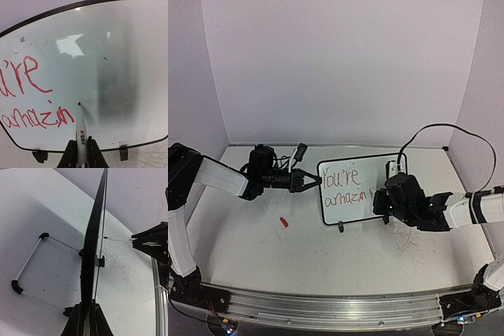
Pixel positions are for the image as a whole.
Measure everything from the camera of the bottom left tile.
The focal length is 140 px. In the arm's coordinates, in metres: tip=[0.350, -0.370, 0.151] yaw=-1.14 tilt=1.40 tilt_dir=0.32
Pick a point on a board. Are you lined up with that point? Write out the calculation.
Board: at (94, 244)
Where the gripper would land if lowered straight down: (36, 334)
Error right in the image ≈ -0.029 m, after correcting for the viewing angle (in raw pixels, the point is right of the landing spot)
Error up in the image ≈ 0.007 m
Image right, in the arm's axes = (cos(yaw), sin(yaw)) = (cos(-1.14), sin(-1.14)) = (0.418, -0.909)
Image up, in the arm's axes = (-sin(yaw), cos(yaw)) = (0.909, 0.418)
Move = error right × image right + error up × image up = -0.029 × (0.418, -0.909) + 0.007 × (0.909, 0.418) = (-0.006, 0.029) m
New position = tip + move = (0.350, -0.370) + (-0.006, 0.029) = (0.344, -0.341) m
Length of the move = √((-0.006)² + 0.029²) = 0.030 m
Lined up (within 0.02 m)? 0.030 ≥ 0.02, so no
